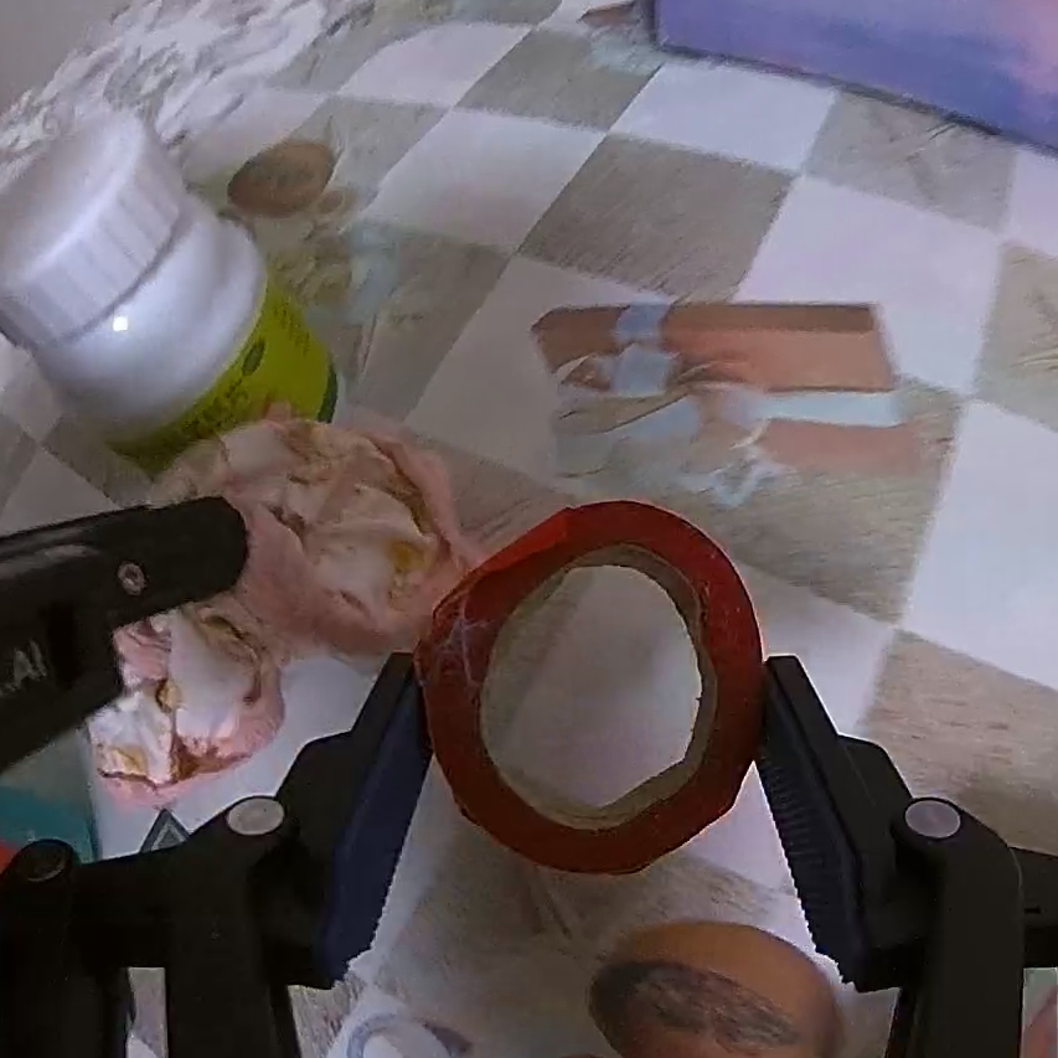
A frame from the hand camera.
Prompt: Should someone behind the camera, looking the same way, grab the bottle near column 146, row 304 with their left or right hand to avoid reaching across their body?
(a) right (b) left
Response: (b)

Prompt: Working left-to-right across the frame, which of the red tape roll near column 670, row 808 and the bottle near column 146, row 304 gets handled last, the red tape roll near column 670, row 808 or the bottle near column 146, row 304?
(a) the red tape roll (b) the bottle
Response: (a)

